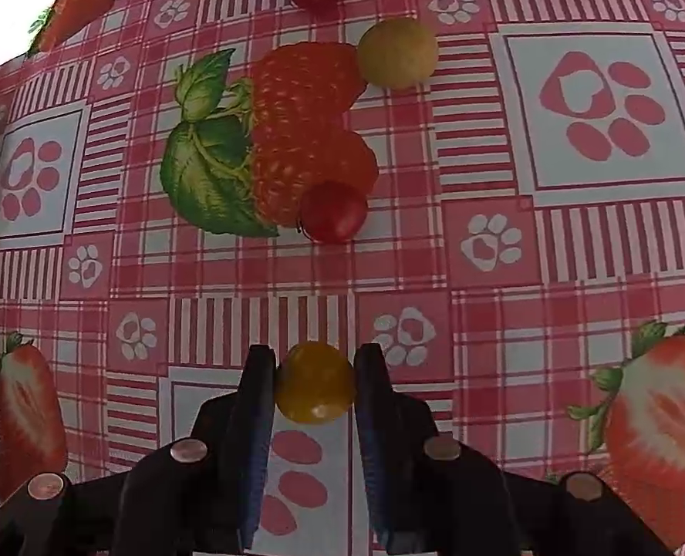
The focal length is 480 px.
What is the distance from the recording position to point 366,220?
0.155m

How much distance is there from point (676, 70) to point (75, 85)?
0.272 meters

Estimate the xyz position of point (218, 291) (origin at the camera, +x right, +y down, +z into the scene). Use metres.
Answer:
(-0.043, 0.005, 0.162)

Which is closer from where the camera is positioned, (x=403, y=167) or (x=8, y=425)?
(x=403, y=167)

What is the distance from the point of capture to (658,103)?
0.449 ft

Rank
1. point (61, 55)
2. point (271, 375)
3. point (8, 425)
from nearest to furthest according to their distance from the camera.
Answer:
point (271, 375) < point (8, 425) < point (61, 55)

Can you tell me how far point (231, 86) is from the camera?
0.174m

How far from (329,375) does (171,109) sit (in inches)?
5.18

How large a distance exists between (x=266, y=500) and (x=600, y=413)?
4.39 inches

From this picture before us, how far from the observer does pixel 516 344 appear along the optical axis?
138 millimetres

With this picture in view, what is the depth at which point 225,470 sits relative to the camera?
75 mm

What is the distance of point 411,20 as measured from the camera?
0.139 metres

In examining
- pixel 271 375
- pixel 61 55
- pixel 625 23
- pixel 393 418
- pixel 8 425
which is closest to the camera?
pixel 393 418

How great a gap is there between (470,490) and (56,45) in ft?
0.916

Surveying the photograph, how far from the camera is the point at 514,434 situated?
0.441 feet

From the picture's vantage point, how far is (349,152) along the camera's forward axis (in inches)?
6.30

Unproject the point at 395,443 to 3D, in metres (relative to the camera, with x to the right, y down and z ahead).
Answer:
(0.010, 0.030, 0.083)

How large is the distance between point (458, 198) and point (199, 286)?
0.094 meters

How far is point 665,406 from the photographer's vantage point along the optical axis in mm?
123

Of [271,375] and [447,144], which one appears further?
[447,144]

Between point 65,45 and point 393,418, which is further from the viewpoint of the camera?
point 65,45

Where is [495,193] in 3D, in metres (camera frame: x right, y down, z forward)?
(0.050, -0.026, 0.147)

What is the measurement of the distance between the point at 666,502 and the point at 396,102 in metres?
0.168
